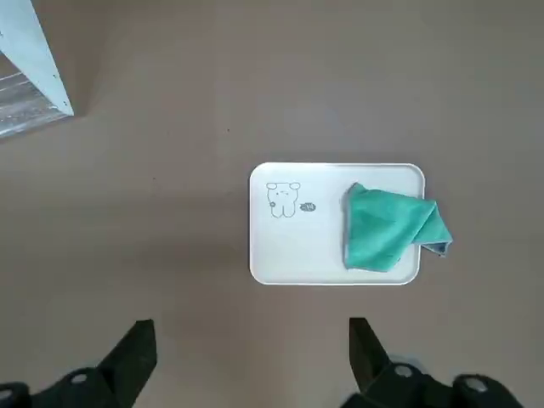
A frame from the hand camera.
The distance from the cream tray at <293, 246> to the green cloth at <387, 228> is 6.5 in.
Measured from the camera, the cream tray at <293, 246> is 23.5 in away.
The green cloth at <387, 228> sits 21.9 in from the camera.
